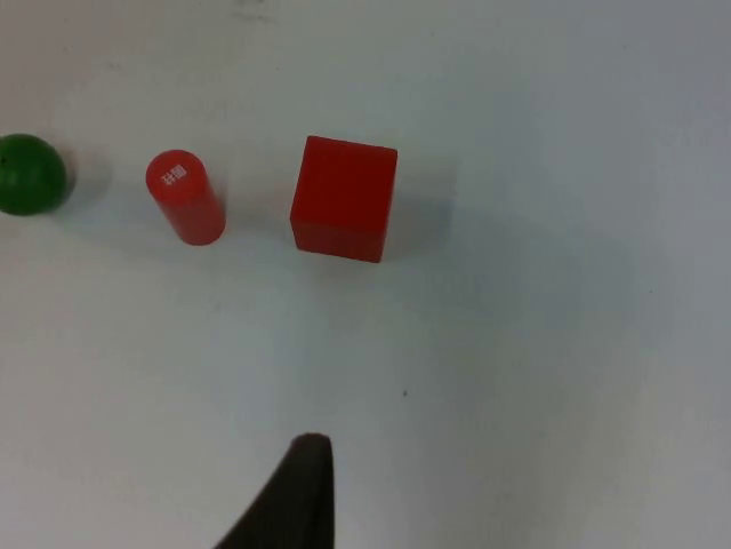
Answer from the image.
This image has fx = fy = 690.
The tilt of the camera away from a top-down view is 19 degrees.
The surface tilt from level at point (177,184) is 5 degrees.
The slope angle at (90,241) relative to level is 0 degrees.
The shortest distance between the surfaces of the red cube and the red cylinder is 0.041 metres.
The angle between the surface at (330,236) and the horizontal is 86 degrees.
